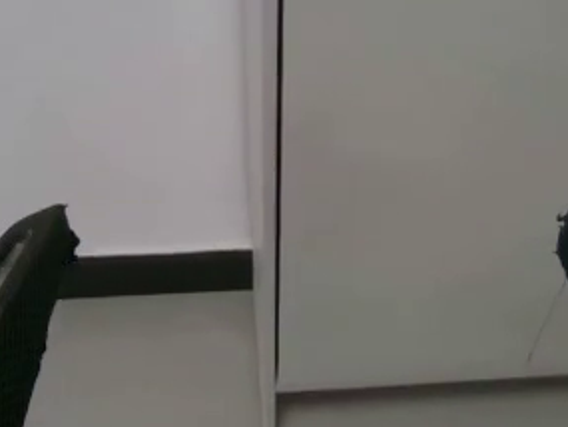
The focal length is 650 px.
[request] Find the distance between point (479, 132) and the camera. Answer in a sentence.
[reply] From the lens, point (479, 132) is about 40.6 centimeters away.
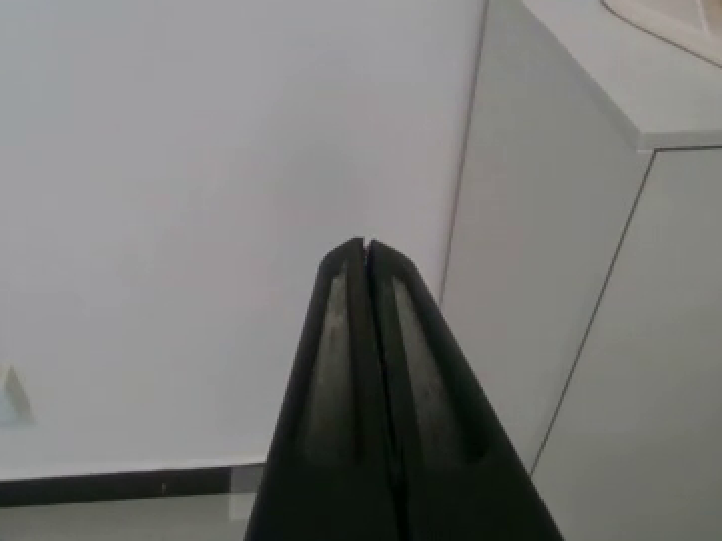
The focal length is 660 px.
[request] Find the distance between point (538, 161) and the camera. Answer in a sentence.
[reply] From the lens, point (538, 161) is about 43.9 centimeters away.
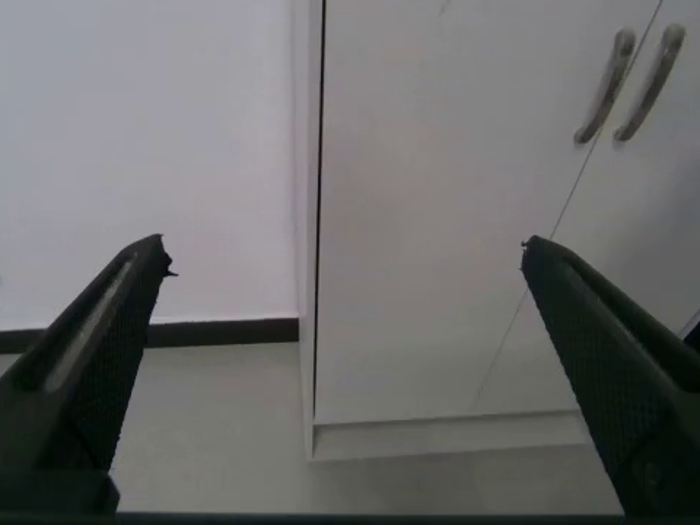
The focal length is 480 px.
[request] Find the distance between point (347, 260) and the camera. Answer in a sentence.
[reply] From the lens, point (347, 260) is about 44.9 centimeters away.
